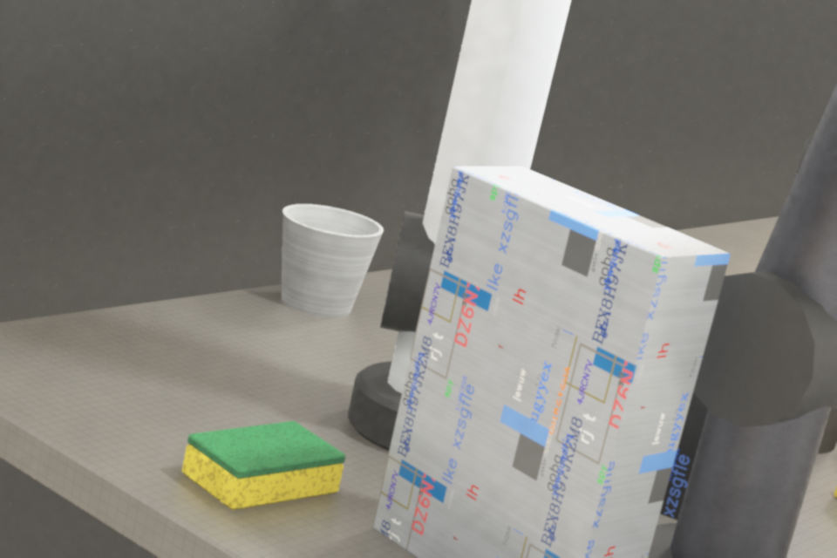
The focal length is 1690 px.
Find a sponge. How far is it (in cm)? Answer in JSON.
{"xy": [262, 464], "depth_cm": 101.8}
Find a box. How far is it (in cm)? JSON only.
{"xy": [546, 374], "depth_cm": 92.2}
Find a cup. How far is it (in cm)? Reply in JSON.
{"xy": [325, 258], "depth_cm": 137.9}
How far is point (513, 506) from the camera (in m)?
0.94
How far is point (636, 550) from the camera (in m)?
0.94
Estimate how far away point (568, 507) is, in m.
0.92
